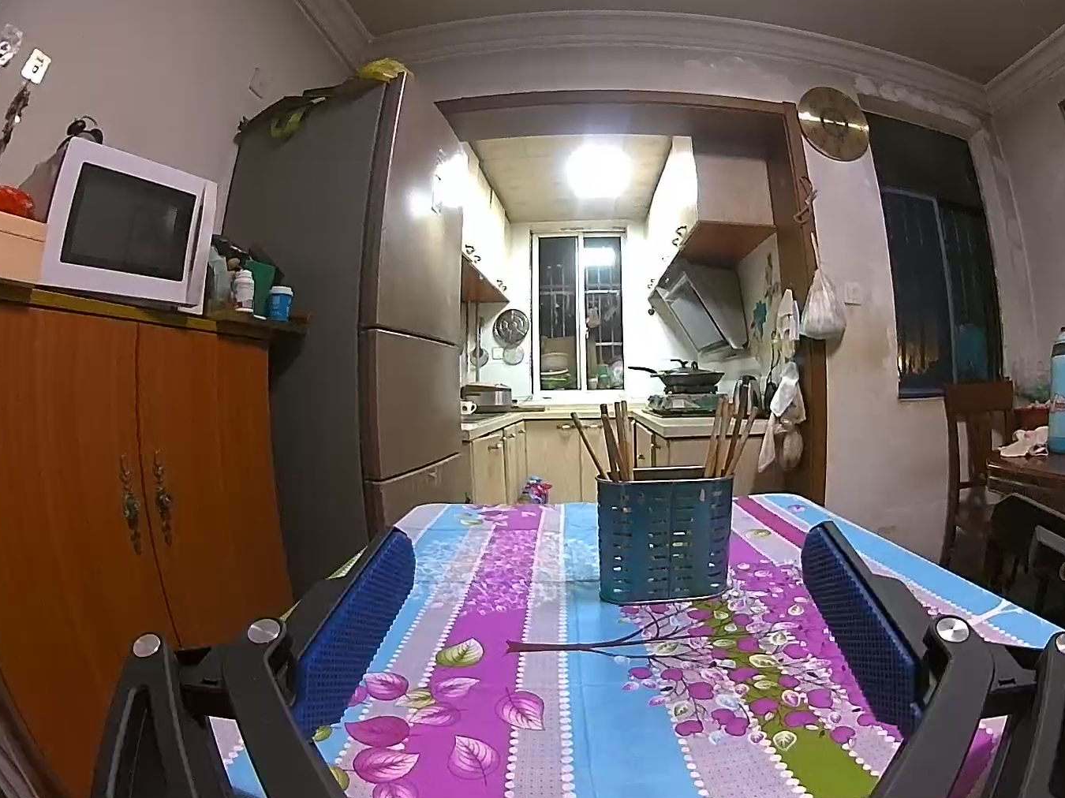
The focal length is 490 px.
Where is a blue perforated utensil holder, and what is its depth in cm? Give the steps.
Location: (662, 523)
Endpoints: (599, 536), (729, 536)
Apparent size = 729 − 599 = 130 px
Physical size ≈ 14.0 cm
Depth = focal length × physical size ÷ apparent size = 490 × 14.0 ÷ 130 = 52.8 cm
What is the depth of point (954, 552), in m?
1.630
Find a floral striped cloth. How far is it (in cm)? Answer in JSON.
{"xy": [521, 722], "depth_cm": 28.3}
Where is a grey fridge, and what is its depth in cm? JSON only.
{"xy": [338, 203], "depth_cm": 101.7}
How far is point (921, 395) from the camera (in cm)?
171.7
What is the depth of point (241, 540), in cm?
75.9
